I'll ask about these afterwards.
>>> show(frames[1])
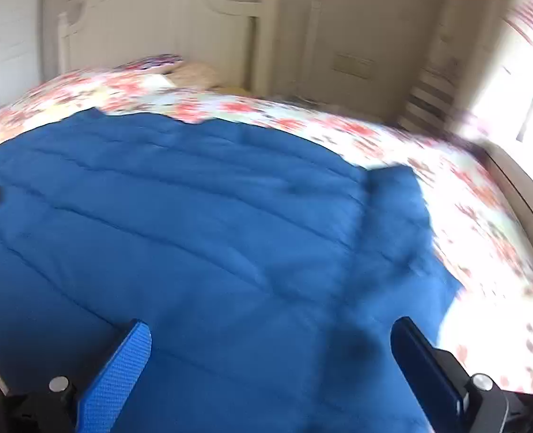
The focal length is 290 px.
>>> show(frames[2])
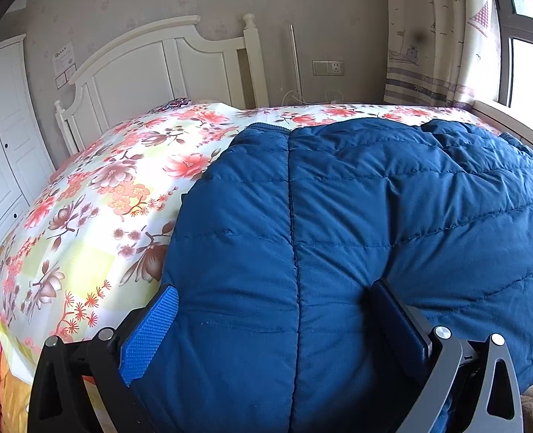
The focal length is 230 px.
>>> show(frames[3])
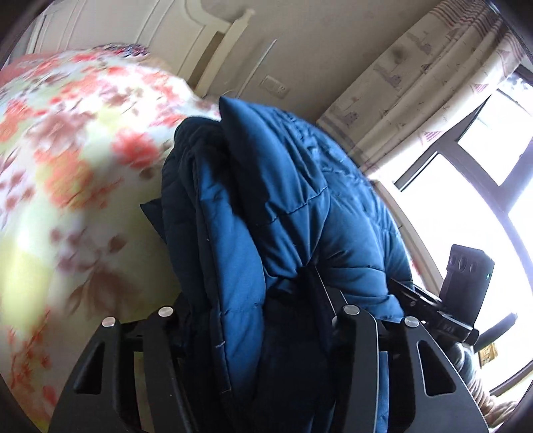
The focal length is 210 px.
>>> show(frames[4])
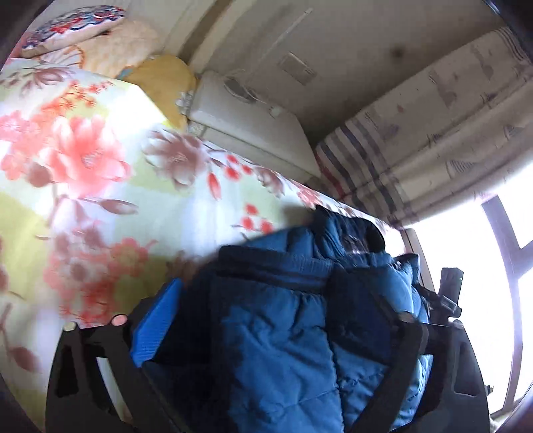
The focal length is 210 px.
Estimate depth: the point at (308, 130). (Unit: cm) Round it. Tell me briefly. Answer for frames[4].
It's roughly 102 centimetres from the lens.
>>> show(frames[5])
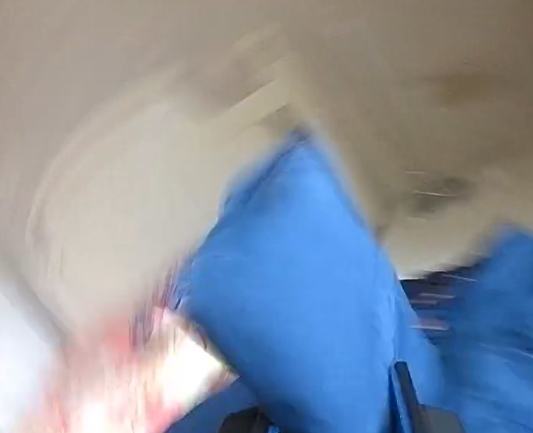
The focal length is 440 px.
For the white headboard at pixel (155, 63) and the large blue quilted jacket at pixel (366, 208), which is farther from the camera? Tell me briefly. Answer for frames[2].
The white headboard lies farther out.
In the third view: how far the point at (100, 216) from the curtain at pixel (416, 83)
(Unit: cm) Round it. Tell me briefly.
roughly 116 centimetres
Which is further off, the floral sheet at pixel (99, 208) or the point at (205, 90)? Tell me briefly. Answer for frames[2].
The point at (205, 90) is further away.
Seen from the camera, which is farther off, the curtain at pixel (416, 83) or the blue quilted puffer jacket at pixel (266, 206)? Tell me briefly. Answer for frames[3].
The curtain, it's more distant.
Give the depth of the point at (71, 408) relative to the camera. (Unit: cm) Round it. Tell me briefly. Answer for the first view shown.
5 centimetres.
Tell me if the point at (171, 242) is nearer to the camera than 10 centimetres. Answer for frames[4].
no
